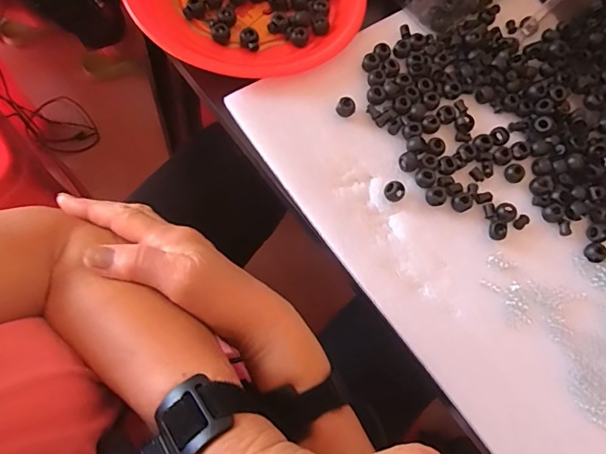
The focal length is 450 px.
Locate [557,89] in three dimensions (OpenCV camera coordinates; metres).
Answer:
(0.242, -0.130, 0.431)

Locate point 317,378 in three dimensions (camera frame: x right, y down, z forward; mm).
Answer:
(10, 100, 300)

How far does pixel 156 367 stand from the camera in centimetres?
24.5

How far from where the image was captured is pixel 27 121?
3.406 feet

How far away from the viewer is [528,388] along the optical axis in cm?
35.7

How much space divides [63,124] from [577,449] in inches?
45.40

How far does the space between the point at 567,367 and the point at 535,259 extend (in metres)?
0.090

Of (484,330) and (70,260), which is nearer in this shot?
(70,260)

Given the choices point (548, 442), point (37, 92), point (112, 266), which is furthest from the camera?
point (37, 92)

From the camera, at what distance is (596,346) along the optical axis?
0.372 meters

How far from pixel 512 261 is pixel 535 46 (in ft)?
0.711

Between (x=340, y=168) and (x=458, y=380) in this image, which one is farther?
(x=340, y=168)

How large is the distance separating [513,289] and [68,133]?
108.6cm

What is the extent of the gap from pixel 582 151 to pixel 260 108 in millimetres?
296

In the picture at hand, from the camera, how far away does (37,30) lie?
1218 mm

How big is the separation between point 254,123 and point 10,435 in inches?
11.32

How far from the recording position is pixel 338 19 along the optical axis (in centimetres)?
45.2

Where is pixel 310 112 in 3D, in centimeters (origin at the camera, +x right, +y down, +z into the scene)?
(0.7, -10.4, 41.4)

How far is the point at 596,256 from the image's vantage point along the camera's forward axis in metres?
0.398

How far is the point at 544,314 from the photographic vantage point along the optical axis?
0.374 meters

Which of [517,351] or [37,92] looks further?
[37,92]

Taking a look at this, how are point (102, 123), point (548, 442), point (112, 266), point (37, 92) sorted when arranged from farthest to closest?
point (102, 123)
point (37, 92)
point (548, 442)
point (112, 266)

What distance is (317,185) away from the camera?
0.396 m
